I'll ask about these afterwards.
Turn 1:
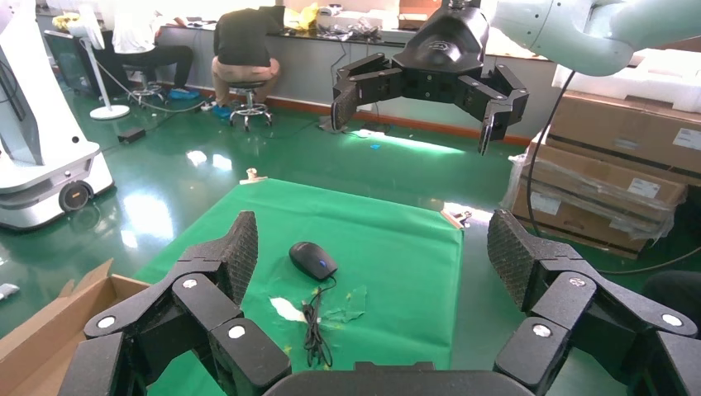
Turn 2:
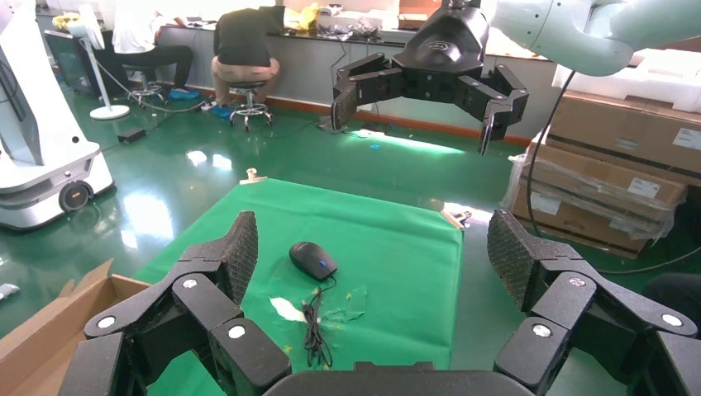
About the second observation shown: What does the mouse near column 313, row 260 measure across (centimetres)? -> Approx. 5.8 cm
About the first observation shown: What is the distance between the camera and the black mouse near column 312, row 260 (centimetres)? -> Approx. 67.9 cm
